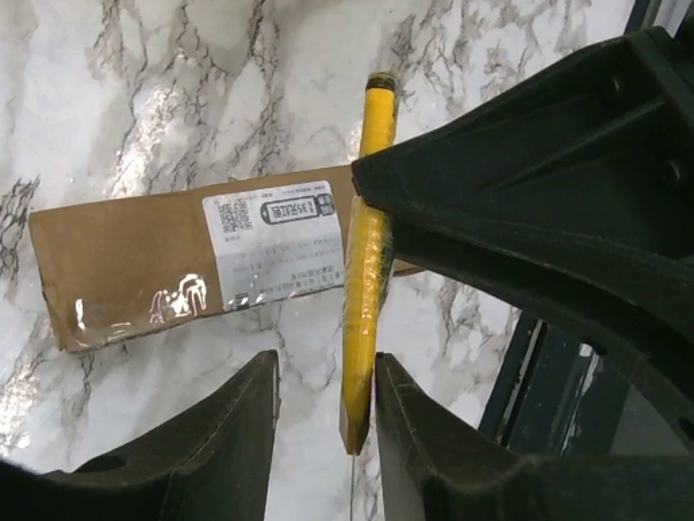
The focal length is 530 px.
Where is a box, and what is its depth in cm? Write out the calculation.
Location: (144, 264)
Opposite edges: (188, 190), (209, 316)
Size in the image = sqrt((209 - 188)**2 + (316 - 190)**2) = 128 px
True size ~ 6.8 cm
Depth = focal length * true size / size in the image = 530 * 6.8 / 128 = 28.2 cm
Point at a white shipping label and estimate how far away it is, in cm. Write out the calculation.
Location: (276, 237)
Opposite edges: (216, 254), (339, 228)
Size in the image = sqrt((339 - 216)**2 + (254 - 228)**2) = 126 px
True size ~ 7.3 cm
Depth = focal length * true size / size in the image = 530 * 7.3 / 126 = 30.7 cm
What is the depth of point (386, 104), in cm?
16.3
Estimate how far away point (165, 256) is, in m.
0.27
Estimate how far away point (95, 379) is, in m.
0.33
